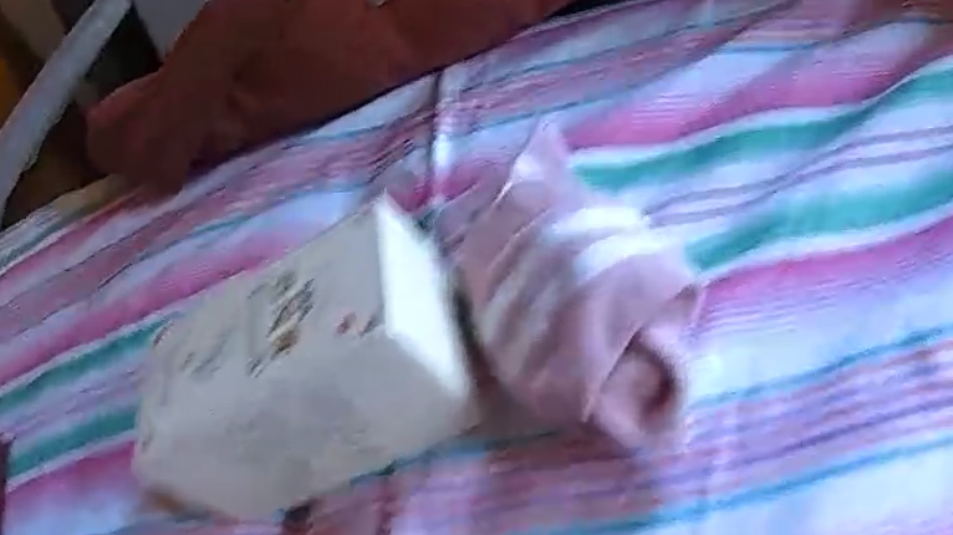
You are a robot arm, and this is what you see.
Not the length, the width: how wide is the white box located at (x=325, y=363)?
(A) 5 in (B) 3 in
B
